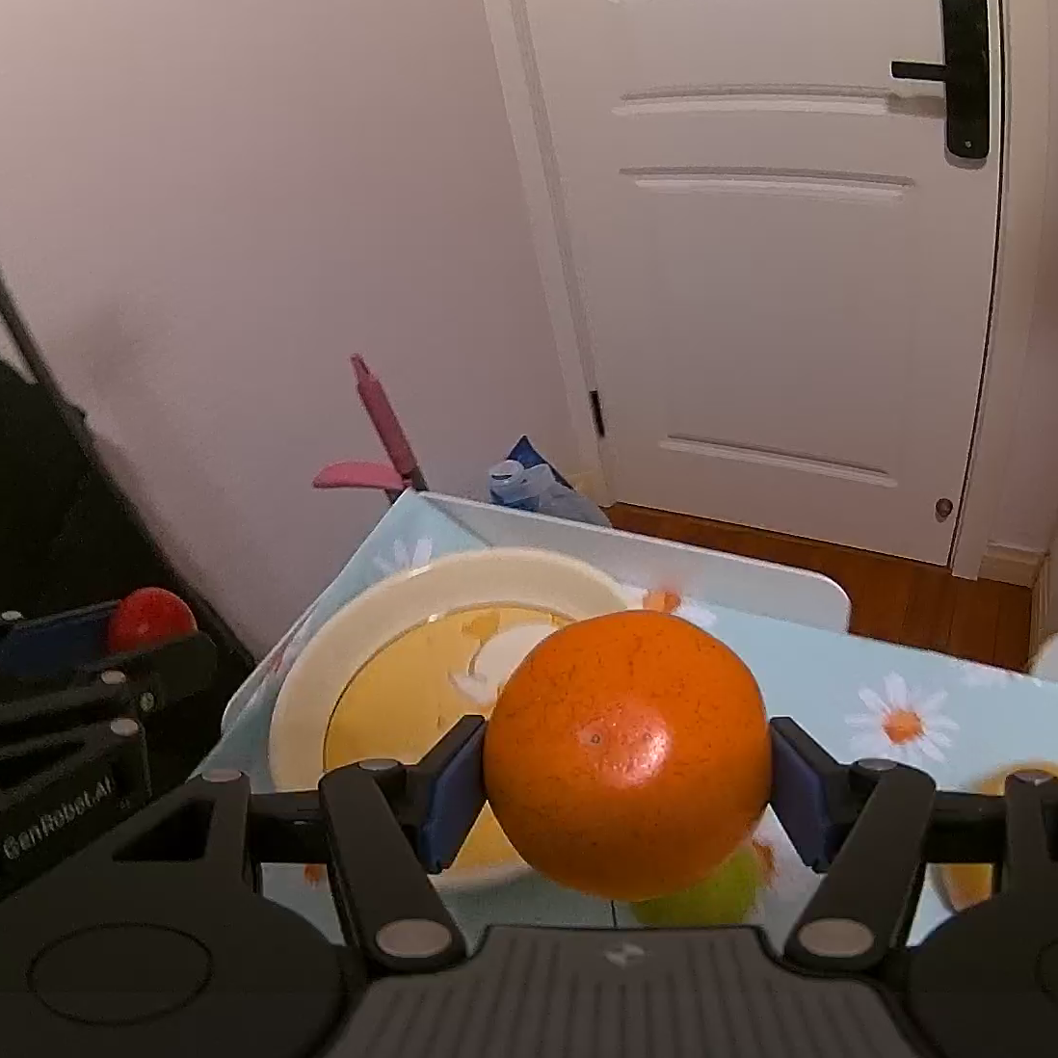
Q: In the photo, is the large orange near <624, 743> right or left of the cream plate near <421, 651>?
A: Right
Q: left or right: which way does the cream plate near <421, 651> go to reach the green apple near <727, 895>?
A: Right
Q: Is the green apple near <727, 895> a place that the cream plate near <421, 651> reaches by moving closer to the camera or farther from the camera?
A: Closer
